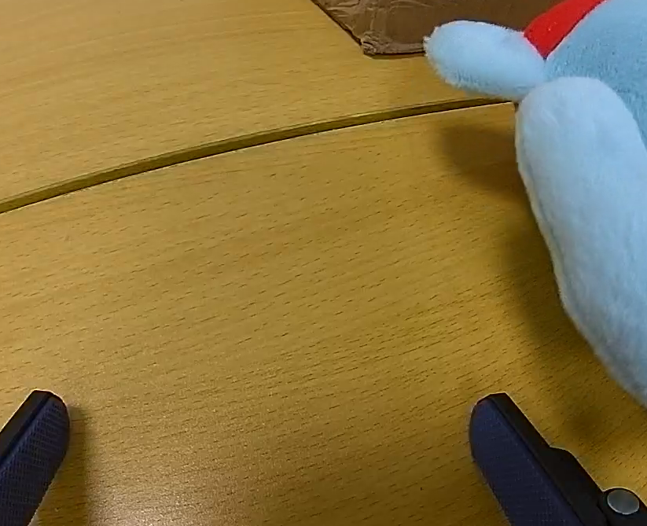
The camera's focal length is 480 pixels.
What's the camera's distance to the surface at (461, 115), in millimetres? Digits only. 191
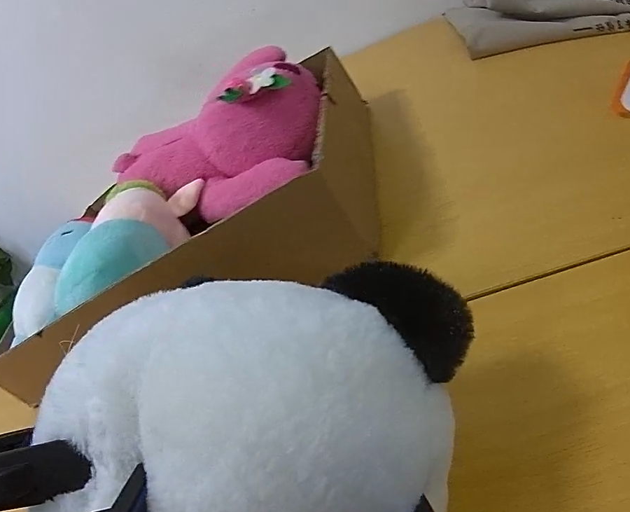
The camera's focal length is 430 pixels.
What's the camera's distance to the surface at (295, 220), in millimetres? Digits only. 243
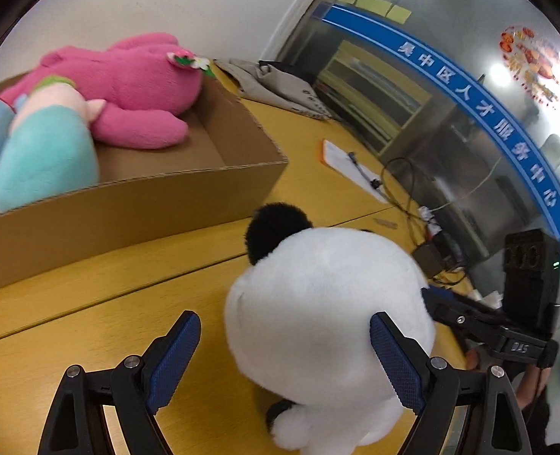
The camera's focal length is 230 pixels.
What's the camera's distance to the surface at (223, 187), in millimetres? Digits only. 186
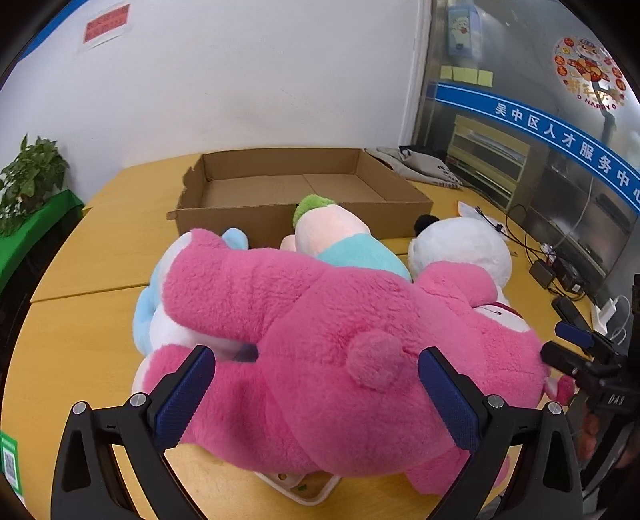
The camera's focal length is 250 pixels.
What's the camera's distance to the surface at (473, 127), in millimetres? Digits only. 747
